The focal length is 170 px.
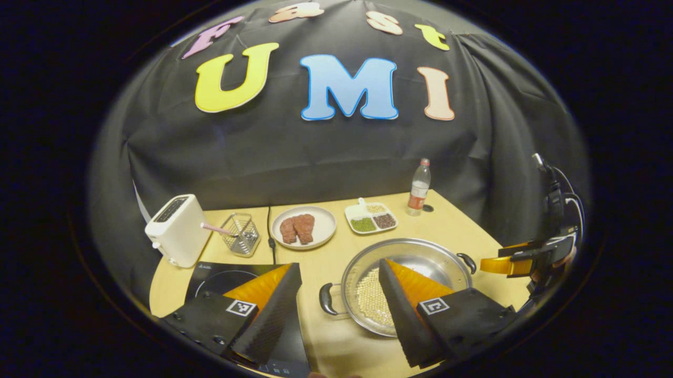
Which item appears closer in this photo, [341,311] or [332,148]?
[341,311]

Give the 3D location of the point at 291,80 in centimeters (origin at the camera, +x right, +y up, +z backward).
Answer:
(-16.7, 46.0, -47.3)

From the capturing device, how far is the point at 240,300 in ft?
0.217

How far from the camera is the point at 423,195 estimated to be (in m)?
0.539

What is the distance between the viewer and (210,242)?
46.3 cm

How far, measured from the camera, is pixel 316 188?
688 mm

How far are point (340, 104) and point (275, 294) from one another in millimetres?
627

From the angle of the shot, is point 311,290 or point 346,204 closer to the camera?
point 311,290

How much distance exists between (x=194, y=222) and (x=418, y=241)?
651 millimetres

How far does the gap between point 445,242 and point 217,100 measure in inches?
39.30

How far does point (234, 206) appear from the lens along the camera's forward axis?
665 millimetres

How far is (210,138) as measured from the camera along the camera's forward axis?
1.621ft

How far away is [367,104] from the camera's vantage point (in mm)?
548

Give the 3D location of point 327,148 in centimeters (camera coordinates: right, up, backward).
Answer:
(-3.4, 18.2, -60.9)

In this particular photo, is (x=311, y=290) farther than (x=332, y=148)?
No

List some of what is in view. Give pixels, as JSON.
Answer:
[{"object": "toaster", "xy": [176, 228]}, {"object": "wire basket", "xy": [241, 233]}]

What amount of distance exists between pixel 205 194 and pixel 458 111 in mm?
1321

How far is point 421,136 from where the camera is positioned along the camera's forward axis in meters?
0.641
